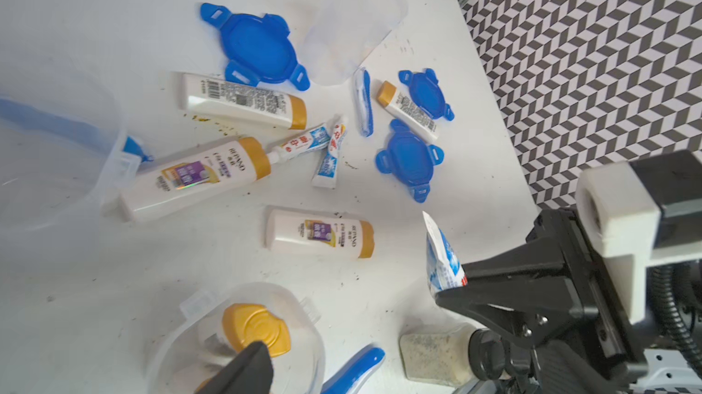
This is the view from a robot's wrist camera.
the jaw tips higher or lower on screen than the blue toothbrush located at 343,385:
higher
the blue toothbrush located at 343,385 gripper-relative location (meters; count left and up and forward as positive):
(0.051, -0.234, 0.128)
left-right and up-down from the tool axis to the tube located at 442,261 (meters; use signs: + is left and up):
(-0.030, -0.040)
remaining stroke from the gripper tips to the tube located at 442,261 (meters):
0.083
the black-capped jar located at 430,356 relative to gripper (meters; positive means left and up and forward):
(-0.039, -0.223, 0.151)
